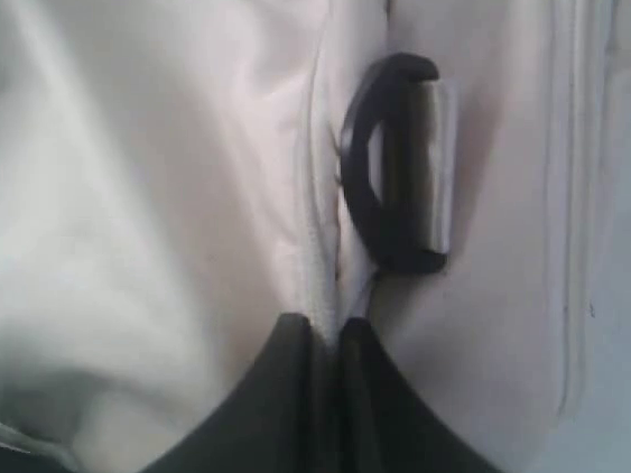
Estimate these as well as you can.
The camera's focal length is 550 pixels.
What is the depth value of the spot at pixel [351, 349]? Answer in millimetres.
101mm
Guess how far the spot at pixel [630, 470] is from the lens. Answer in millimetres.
267mm
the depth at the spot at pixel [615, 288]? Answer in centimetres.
28cm
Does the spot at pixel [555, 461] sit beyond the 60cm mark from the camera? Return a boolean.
false
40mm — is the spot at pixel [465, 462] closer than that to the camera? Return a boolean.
false
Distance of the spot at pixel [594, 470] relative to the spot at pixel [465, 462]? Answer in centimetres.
25cm
